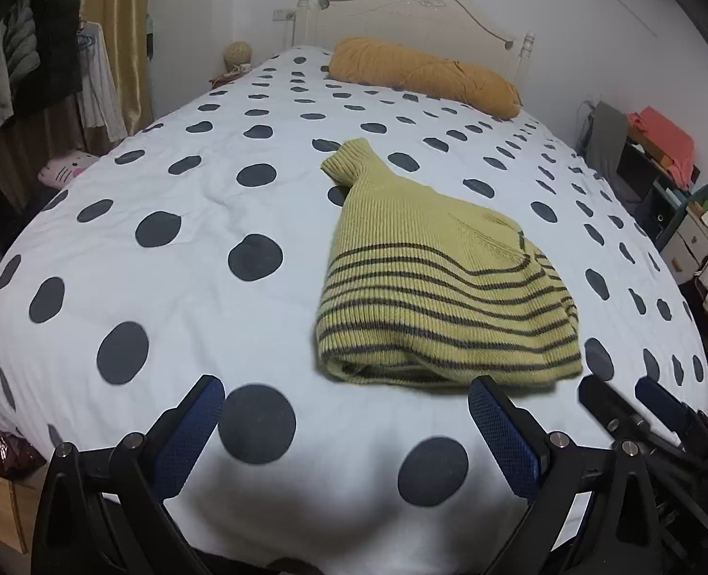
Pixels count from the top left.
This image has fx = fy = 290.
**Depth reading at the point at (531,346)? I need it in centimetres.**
21

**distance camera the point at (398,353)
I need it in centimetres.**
20

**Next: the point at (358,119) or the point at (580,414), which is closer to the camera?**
point at (580,414)

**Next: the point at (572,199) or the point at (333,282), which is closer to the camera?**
point at (333,282)

